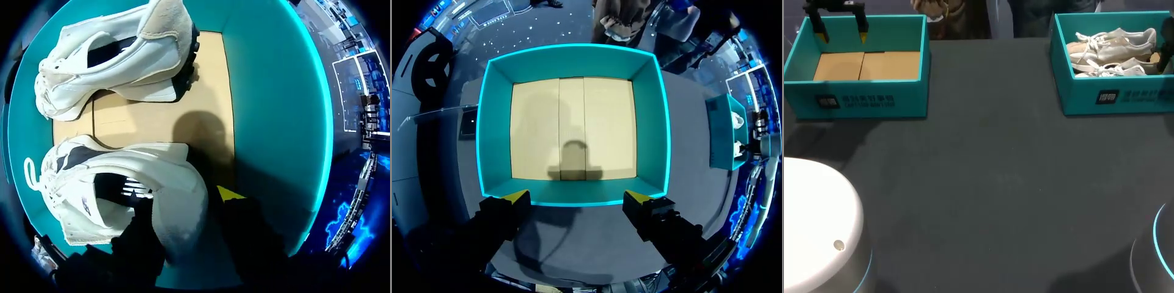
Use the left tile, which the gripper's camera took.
### I want to know how far the spot at <163, 101> is from the camera. Use millimeters.
157

### Relative to the spot at <291, 170>, how far back does the spot at <142, 136> sit (millimeters)?
94

### depth of the spot at <179, 61>
Use millimeters.
96

### How far away does the spot at <247, 48> sit from the point where this was shot (millimeters)?
102

### How far from the camera would you say the spot at <203, 88> is (millimeters)?
165

### 70 millimeters — is the spot at <238, 114> closer than that to the camera? Write 1 for yes and 0 for no.
0

